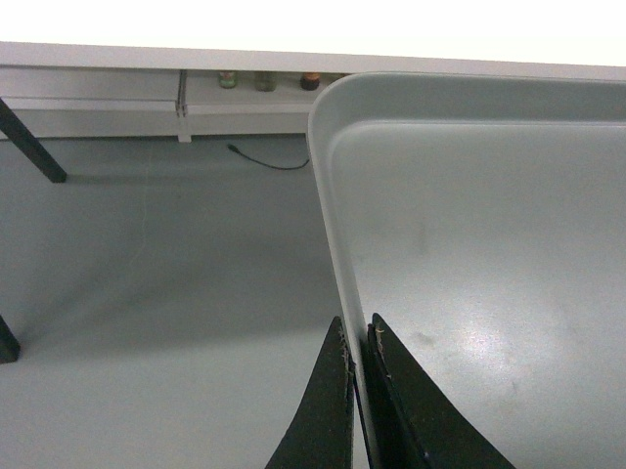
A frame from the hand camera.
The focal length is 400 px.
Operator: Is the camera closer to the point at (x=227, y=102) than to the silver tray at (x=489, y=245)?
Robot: no
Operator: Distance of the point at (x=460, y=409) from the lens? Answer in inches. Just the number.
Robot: 3.8
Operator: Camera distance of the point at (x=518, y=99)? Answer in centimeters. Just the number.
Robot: 16.3
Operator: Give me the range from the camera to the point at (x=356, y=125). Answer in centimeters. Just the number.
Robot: 15.1
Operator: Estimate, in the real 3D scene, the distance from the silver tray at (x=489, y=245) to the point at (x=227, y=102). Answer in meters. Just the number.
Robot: 1.294
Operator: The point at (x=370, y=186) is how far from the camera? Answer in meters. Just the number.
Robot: 0.138
